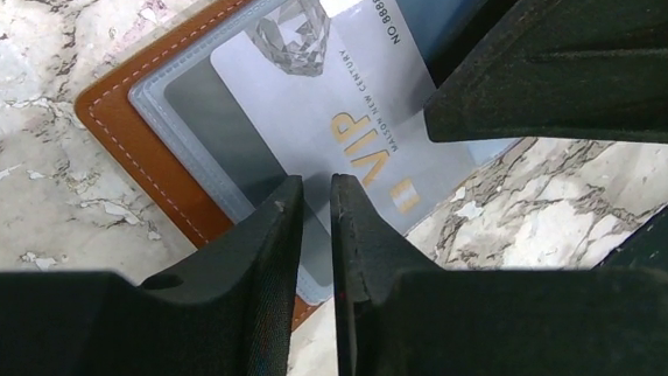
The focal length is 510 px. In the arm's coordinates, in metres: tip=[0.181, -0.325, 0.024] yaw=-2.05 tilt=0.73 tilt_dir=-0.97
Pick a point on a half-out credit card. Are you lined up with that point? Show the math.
Half-out credit card: pixel (345, 104)
Going straight down, the gripper lands at: (315, 183)
Gap right in the picture ≈ 0.008 m
Gap up in the picture ≈ 0.023 m
Picture right, in the arm's axes = (cos(yaw), sin(yaw)) = (cos(-2.05), sin(-2.05)) = (-0.461, -0.887)
Picture up, in the arm's axes = (-sin(yaw), cos(yaw)) = (0.887, -0.461)
Move = gap right * picture right + gap up * picture up = 0.008 * (-0.461, -0.887) + 0.023 * (0.887, -0.461) = (0.017, -0.018) m
New position = tip + move = (0.181, -0.325) + (0.017, -0.018) = (0.198, -0.343) m
Length of the move = sqrt(0.017^2 + (-0.018)^2) = 0.025 m
Lined up (within 0.02 m)? 0.025 >= 0.02, so no
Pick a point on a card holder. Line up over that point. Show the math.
Card holder: pixel (147, 145)
Going straight down, the gripper lands at: (315, 183)
Gap right in the picture ≈ -0.046 m
Gap up in the picture ≈ 0.014 m
Picture right, in the arm's axes = (cos(yaw), sin(yaw)) = (cos(-2.05), sin(-2.05)) = (-0.461, -0.887)
Picture up, in the arm's axes = (-sin(yaw), cos(yaw)) = (0.887, -0.461)
Move = gap right * picture right + gap up * picture up = -0.046 * (-0.461, -0.887) + 0.014 * (0.887, -0.461) = (0.034, 0.034) m
New position = tip + move = (0.181, -0.325) + (0.034, 0.034) = (0.215, -0.291) m
Length of the move = sqrt(0.034^2 + 0.034^2) = 0.048 m
Lined up before the move (within 0.02 m)? 0.048 >= 0.02, so no
